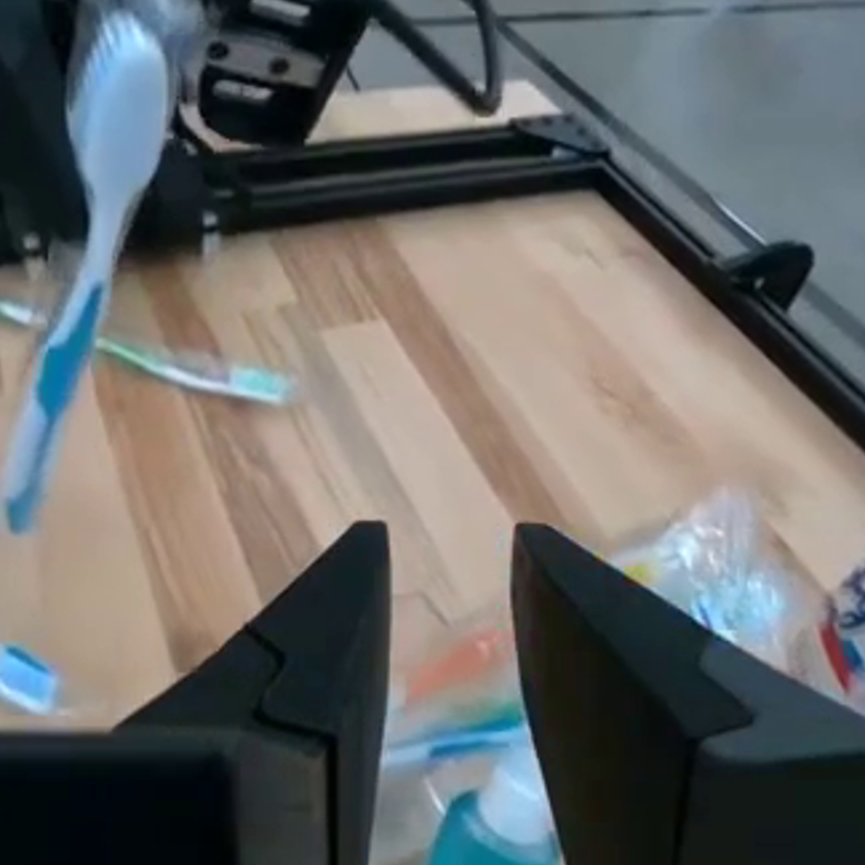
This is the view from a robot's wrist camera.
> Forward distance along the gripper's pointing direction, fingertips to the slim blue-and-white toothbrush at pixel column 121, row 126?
80 millimetres
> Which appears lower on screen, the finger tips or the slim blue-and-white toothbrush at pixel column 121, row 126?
the finger tips
